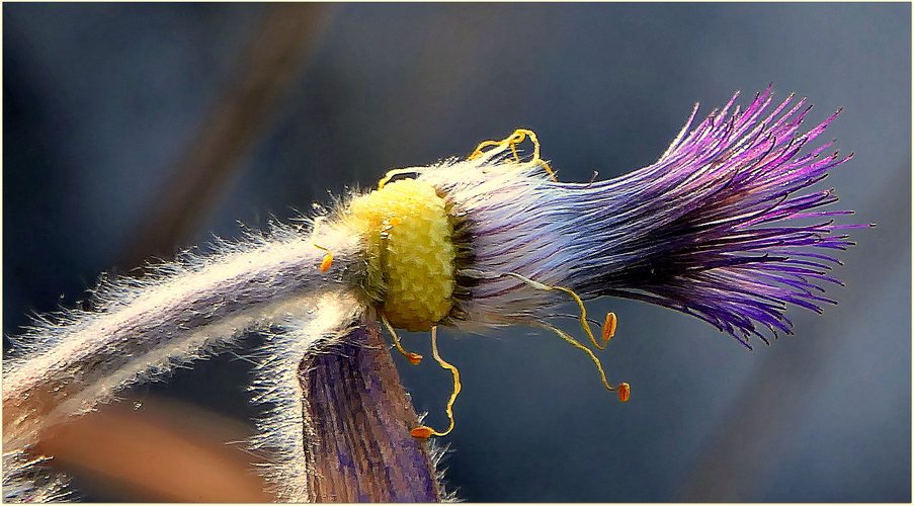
Question: Measure the flower head for me, longest side.
(A) 0.008 m
(B) 0.018 m
Answer: B

Question: What's the range from the camera to the stamen at <449, 407>?
(A) 0.046 m
(B) 0.079 m
Answer: A

Question: distance from camera to the flower head?
(A) 0.088 m
(B) 0.177 m
(C) 0.044 m
(D) 0.022 m
Answer: C

